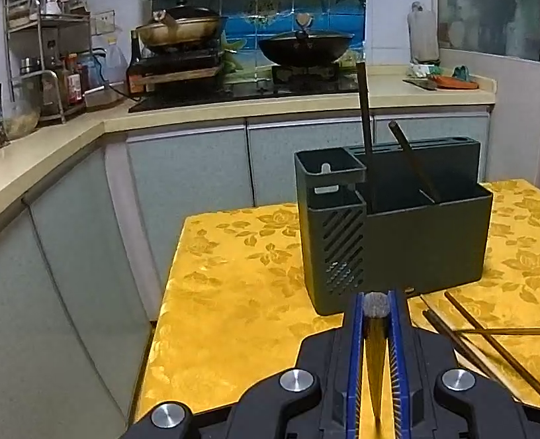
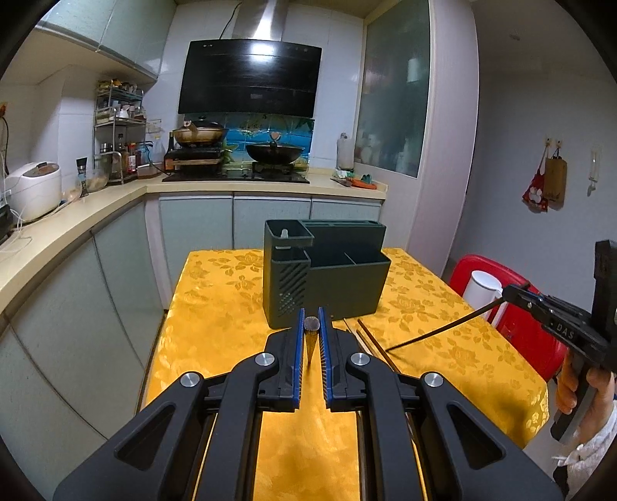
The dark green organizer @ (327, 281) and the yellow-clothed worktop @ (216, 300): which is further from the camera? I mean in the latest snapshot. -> The yellow-clothed worktop is farther.
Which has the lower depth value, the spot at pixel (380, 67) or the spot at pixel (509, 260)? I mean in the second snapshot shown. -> Should be the spot at pixel (380, 67).
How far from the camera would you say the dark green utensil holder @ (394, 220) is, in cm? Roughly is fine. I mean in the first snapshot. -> Roughly 39 cm.
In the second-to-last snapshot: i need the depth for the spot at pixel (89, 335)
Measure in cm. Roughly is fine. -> About 94 cm from the camera.
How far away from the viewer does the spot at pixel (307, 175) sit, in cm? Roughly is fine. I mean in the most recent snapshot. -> Roughly 142 cm from the viewpoint.
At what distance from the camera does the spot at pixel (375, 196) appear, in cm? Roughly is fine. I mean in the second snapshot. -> It's about 115 cm away.
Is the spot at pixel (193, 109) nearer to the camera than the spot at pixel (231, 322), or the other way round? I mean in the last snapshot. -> Should be the spot at pixel (231, 322).
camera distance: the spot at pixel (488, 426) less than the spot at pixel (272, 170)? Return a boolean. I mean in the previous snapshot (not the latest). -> true
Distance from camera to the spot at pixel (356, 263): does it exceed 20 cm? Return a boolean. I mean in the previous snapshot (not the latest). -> true
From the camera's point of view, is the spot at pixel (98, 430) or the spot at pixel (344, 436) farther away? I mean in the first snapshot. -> It's the spot at pixel (98, 430).
